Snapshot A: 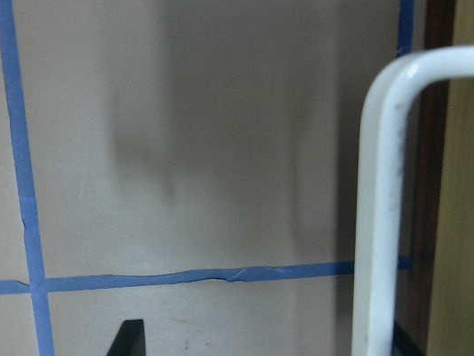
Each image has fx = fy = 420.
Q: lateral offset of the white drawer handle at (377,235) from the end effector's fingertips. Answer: right by 4.1 centimeters
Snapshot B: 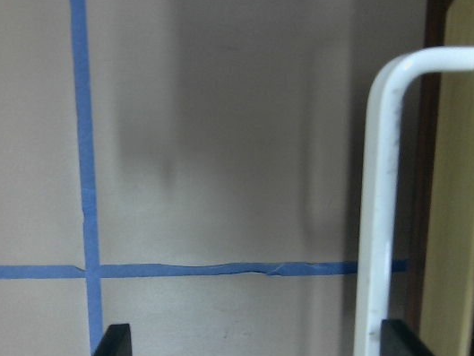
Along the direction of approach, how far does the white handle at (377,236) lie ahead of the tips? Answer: 1.9 centimeters
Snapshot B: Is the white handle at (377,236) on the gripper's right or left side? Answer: right
